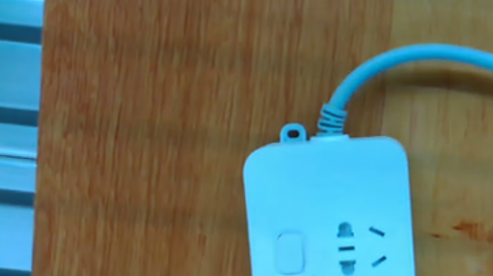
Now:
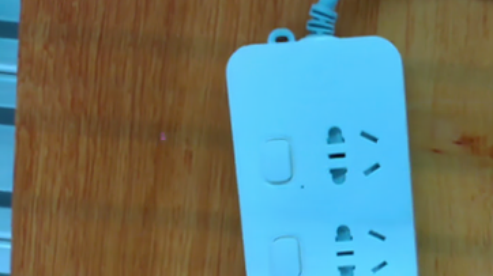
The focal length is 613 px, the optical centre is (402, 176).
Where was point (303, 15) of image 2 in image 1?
[313, 110]
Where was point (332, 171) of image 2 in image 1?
[342, 263]
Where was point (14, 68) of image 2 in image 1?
[30, 154]
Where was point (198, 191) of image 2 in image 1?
[210, 272]
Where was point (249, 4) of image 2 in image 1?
[262, 98]
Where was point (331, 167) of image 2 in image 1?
[341, 259]
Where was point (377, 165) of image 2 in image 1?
[384, 257]
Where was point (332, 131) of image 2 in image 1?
[343, 226]
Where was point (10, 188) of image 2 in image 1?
[28, 268]
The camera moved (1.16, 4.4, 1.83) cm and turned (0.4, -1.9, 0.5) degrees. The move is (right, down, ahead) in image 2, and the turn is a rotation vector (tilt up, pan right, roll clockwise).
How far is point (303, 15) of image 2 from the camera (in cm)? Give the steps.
Match in image 1: (313, 110)
Lens distortion: small
With the camera's turn undone = (313, 110) rotated by (-0.4, 1.9, -0.5) degrees = (333, 115)
Parallax in y = 115 − 15 = 100 px
Pixels from centre = 115 − 176 = -61 px
Depth = (focal length × move down − pixels from centre × move ahead) / parallax = (613 × 4.4 − (-61) × 1.83) / 100 = (2697.2 − (-111.63)) / 100 = 2808.83 / 100 = 28.1 cm
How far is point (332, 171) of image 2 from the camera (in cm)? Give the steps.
Match in image 1: (342, 263)
Lens distortion: small
With the camera's turn undone = (342, 263) rotated by (-0.4, 1.9, -0.5) degrees = (363, 268)
Parallax in y = 268 − 171 = 97 px
Pixels from centre = 268 − 176 = 92 px
Depth = (focal length × move down − pixels from centre × move ahead) / parallax = (613 × 4.4 − 92 × 1.83) / 97 = (2697.2 − 168.36) / 97 = 2528.84 / 97 = 26.1 cm
